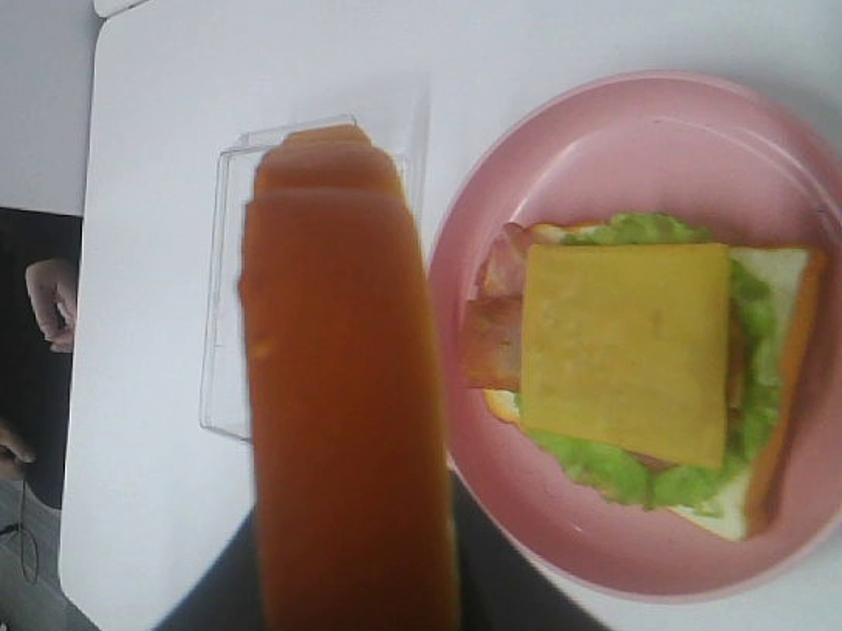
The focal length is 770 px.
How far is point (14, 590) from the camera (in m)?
2.92
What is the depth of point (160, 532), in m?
0.64
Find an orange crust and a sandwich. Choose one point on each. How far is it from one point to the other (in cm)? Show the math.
Orange crust: pixel (760, 498), depth ≈ 27.6 cm
Sandwich: pixel (641, 344), depth ≈ 29.6 cm
Difference across the image ≈ 6.4 cm
Depth difference = 29.6 - 27.6 = 2.0 cm
Distance = sqrt(difference across the image^2 + depth difference^2) = sqrt(6.4^2 + 2.0^2) = 6.7 cm
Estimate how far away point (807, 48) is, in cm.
29.0
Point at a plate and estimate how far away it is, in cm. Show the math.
Location: (689, 146)
Edges: (636, 73), (636, 596)
Span in pixels = 596 - 73 = 523 px
Real span ≈ 20.3 cm
Distance from the camera = focal length * real span / span in pixels = 770 * 20.3 / 523 = 29.9 cm
